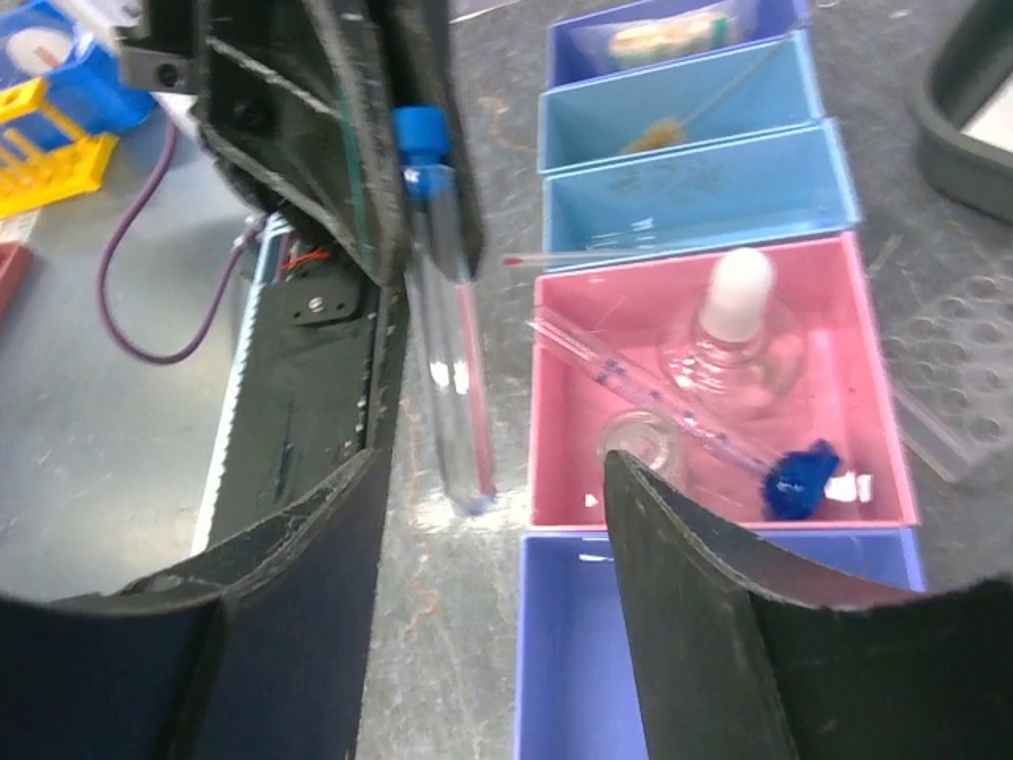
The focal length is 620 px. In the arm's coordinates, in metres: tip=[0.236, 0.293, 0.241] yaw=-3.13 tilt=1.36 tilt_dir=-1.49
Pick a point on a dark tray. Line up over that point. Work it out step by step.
Dark tray: at (969, 67)
Spot straight below the gripper: (495, 467)
Offset right in the picture ≈ 0.247 m
Offset up in the picture ≈ 0.293 m
Picture right, in the arm's axes = (cos(yaw), sin(yaw)) = (cos(-3.13), sin(-3.13)) = (-1.000, -0.012)
Picture up, in the arm's axes = (-sin(yaw), cos(yaw)) = (0.012, -1.000)
Move = offset right × picture right + offset up × picture up = 0.247 × (-1.000, -0.012) + 0.293 × (0.012, -1.000) = (-0.243, -0.296) m
New position = tip + move = (0.236, 0.293) + (-0.243, -0.296) = (-0.007, -0.003) m
Length of the move = √((-0.243)² + (-0.296)²) = 0.383 m
Lined up already (within 0.02 m)? 0.383 ≥ 0.02, so no
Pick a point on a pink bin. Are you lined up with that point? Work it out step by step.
Pink bin: at (842, 404)
Spot straight below the gripper: (495, 467)
Offset right in the picture ≈ 0.134 m
Offset up in the picture ≈ 0.095 m
Picture right, in the arm's axes = (cos(yaw), sin(yaw)) = (cos(-3.13), sin(-3.13)) = (-1.000, -0.012)
Picture up, in the arm's axes = (-sin(yaw), cos(yaw)) = (0.012, -1.000)
Move = offset right × picture right + offset up × picture up = 0.134 × (-1.000, -0.012) + 0.095 × (0.012, -1.000) = (-0.133, -0.097) m
New position = tip + move = (0.236, 0.293) + (-0.133, -0.097) = (0.103, 0.196) m
Length of the move = √((-0.133)² + (-0.097)²) = 0.165 m
Lined up (within 0.02 m)? 0.165 ≥ 0.02, so no
